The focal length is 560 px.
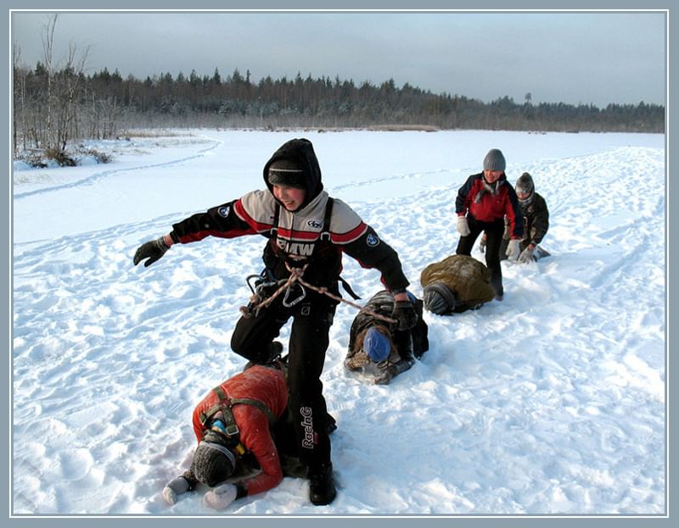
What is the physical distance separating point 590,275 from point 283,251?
5214mm

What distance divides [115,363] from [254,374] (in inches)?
67.6

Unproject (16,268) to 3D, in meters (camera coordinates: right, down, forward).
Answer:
(-3.84, 0.05, 6.68)

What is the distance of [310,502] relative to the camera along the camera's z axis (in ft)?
9.82

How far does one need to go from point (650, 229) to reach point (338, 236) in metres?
8.81

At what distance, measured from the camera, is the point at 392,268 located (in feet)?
10.7

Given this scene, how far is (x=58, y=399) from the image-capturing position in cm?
399

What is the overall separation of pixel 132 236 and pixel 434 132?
4374 cm

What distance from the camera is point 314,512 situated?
9.62 ft

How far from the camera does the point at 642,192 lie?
1426 cm

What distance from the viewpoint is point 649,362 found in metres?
4.73

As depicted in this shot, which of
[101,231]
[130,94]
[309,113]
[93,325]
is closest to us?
[93,325]

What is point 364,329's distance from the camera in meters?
4.62

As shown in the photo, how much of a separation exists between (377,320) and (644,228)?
757 cm

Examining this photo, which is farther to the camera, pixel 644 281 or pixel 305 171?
pixel 644 281

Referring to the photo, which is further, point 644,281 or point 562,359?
point 644,281

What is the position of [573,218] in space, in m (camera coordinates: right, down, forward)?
(4.63, -0.91, 11.12)

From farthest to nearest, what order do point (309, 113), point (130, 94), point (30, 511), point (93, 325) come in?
1. point (309, 113)
2. point (130, 94)
3. point (93, 325)
4. point (30, 511)

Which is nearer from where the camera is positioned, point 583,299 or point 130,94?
point 583,299

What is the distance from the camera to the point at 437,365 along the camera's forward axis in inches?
186

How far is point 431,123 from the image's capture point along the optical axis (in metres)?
59.6

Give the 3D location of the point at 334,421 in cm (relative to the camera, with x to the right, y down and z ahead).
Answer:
(-3, 105, 373)

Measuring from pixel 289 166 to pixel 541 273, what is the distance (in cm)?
524
